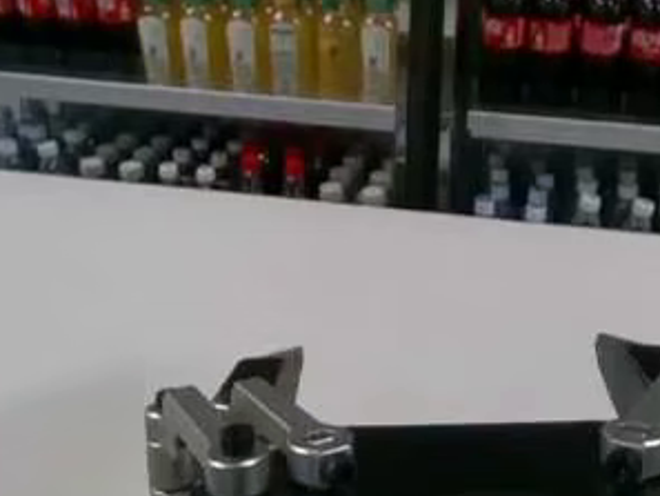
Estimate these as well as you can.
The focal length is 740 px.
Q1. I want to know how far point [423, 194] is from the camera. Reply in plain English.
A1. Measured from the camera, point [423, 194] is 106.9 cm away.

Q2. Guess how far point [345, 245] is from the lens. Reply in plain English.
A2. The camera is separated from point [345, 245] by 58.1 cm.

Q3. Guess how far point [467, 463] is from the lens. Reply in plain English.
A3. The distance from the camera to point [467, 463] comes out to 16.3 cm.

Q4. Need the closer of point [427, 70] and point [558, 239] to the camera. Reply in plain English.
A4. Of point [558, 239] and point [427, 70], the one nearer the lens is point [558, 239].

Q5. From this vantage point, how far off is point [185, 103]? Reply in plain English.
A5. The distance from the camera to point [185, 103] is 119.4 cm.

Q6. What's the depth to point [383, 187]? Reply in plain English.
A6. The estimated depth of point [383, 187] from the camera is 123.1 cm.

